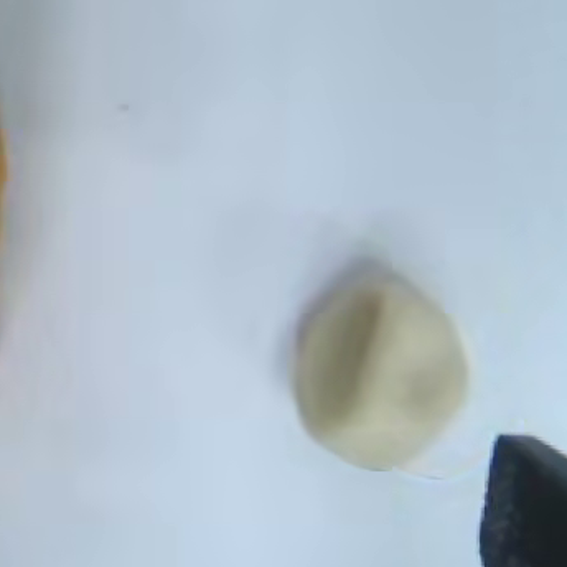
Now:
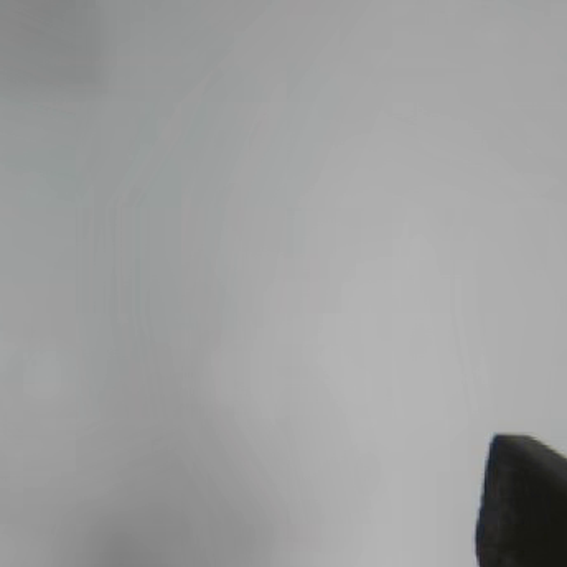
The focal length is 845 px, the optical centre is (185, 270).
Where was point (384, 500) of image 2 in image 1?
out of view
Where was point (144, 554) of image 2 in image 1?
out of view
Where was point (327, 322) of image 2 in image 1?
out of view
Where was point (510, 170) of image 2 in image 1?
out of view
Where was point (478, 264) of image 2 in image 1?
out of view
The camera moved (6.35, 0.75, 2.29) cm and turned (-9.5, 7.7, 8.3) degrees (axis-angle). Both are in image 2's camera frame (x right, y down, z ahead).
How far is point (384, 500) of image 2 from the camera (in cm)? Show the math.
Match in image 1: out of view, so can't triangulate
Estimated depth ~ 33.2 cm
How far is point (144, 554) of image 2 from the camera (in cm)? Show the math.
Match in image 1: out of view, so can't triangulate
Estimated depth ~ 33.5 cm
